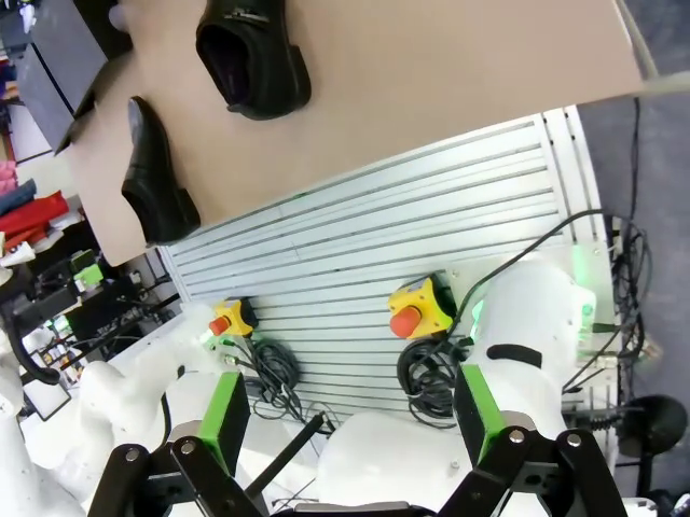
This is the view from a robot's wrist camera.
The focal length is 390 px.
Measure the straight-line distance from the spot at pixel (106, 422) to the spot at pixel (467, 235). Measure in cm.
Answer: The distance is about 85.8 cm.
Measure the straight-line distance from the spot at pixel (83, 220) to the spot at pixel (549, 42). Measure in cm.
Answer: The distance is about 232.6 cm.
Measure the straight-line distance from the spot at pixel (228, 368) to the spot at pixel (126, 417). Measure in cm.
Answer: The distance is about 31.2 cm.
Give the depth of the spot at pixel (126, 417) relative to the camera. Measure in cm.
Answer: Looks like 72.2 cm.
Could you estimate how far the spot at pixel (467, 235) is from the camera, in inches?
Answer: I'd estimate 21.7 in.
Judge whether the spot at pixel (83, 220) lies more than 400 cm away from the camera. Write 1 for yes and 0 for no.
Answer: 0
